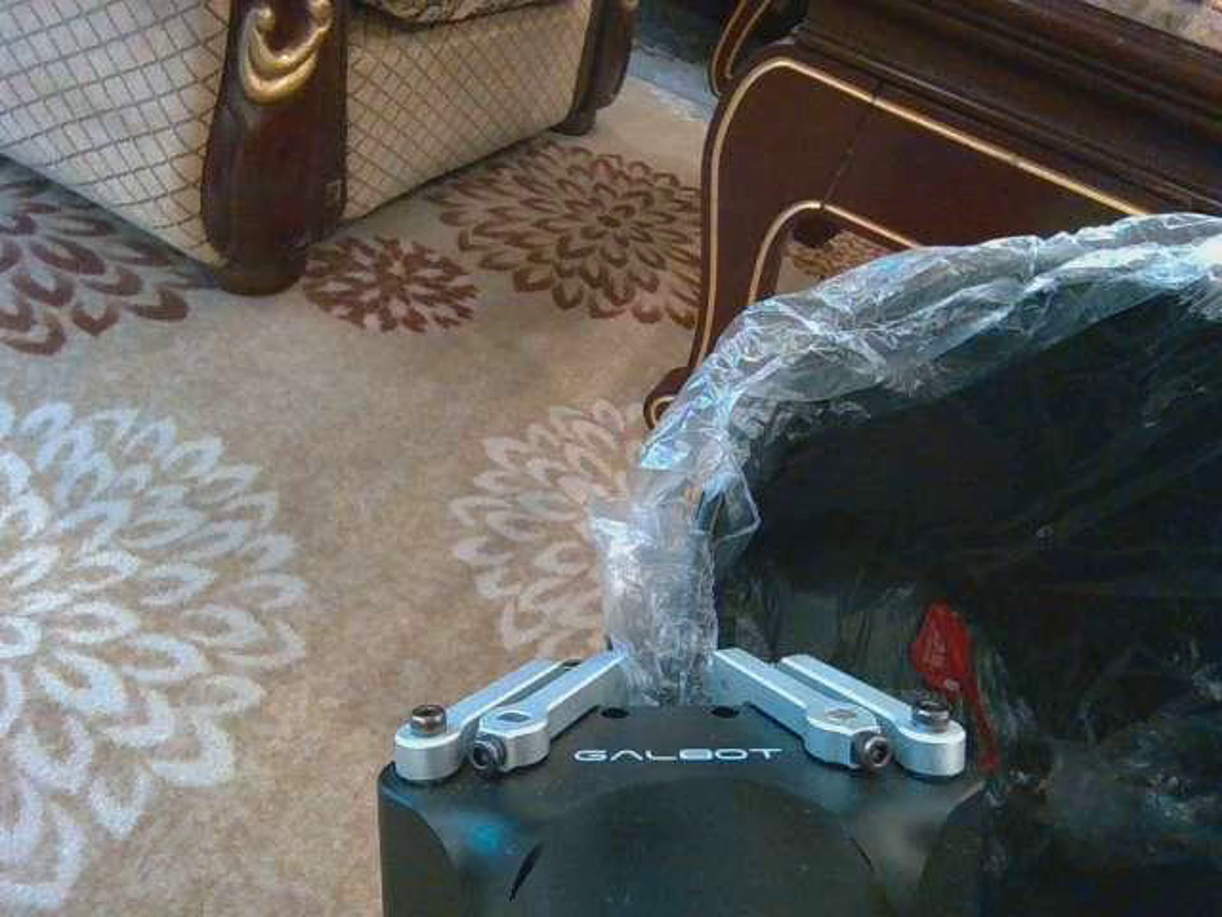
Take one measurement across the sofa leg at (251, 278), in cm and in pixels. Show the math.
Actual size: about 9.6 cm
Edge pixels: (220, 284), (305, 269)
Apparent size = sqrt((305 - 220)^2 + (284 - 269)^2) = 86 px
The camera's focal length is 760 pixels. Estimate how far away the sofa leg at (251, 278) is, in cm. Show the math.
Depth = focal length * actual size / apparent size = 760 * 9.6 / 86 = 84.8 cm
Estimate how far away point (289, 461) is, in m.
0.714
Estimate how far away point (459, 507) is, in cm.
72.9
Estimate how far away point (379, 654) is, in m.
0.600
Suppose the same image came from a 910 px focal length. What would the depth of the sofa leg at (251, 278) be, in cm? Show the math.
Depth = focal length * actual size / apparent size = 910 * 9.6 / 86 = 101.6 cm
